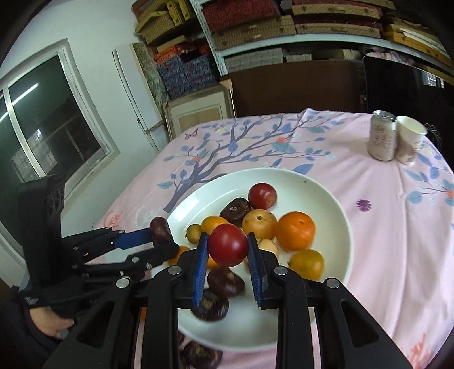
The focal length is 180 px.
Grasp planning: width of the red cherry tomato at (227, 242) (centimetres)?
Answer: 2.9
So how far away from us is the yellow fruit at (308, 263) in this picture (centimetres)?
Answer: 14.6
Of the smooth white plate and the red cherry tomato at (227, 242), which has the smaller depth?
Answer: red cherry tomato
